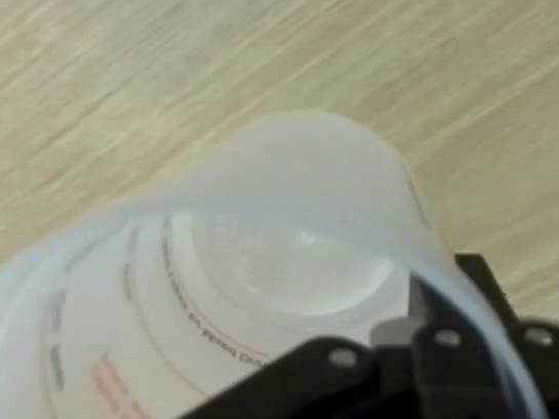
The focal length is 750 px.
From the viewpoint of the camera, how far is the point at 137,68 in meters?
0.24

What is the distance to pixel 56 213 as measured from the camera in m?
0.26

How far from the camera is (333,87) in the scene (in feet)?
0.79

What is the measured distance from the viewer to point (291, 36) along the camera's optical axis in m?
0.24

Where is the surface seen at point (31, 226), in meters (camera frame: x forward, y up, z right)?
(0.258, -0.006, -0.084)

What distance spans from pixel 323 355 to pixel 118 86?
0.491 ft

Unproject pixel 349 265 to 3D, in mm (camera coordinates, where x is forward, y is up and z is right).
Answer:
(242, -18, 23)

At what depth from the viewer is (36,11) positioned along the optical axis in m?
0.23

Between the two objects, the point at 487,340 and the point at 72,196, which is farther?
the point at 72,196

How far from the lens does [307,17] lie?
0.23 metres

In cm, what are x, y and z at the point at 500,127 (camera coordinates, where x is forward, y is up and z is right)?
(24.7, 2.7, 7.3)

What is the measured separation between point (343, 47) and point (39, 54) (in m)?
0.09

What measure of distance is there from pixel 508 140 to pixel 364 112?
1.94 inches

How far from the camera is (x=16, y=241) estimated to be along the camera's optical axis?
0.852 feet

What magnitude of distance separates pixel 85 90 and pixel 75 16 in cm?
2.3

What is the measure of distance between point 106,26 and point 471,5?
113 mm

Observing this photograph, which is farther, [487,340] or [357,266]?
[357,266]

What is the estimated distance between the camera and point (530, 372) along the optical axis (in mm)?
116

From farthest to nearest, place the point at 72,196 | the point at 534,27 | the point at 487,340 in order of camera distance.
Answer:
the point at 72,196, the point at 534,27, the point at 487,340

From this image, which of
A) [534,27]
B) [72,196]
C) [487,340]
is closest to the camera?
[487,340]

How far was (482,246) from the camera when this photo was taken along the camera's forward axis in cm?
26.3
